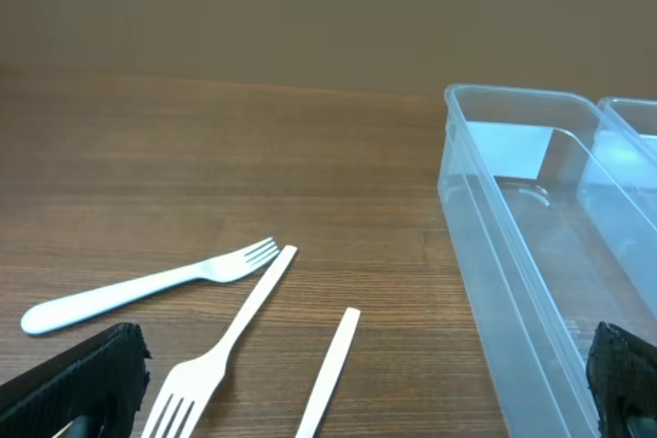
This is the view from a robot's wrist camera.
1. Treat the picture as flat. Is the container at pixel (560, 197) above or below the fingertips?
above
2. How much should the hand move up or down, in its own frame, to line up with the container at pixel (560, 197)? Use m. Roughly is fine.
0.14 meters down
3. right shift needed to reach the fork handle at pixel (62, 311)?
no
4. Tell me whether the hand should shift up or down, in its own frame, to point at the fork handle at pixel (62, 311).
down
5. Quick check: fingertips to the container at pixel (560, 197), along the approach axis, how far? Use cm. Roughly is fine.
32 centimeters
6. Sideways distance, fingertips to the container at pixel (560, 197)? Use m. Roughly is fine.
0.18 meters right
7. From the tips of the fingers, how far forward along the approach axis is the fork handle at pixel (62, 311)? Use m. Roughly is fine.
0.15 meters
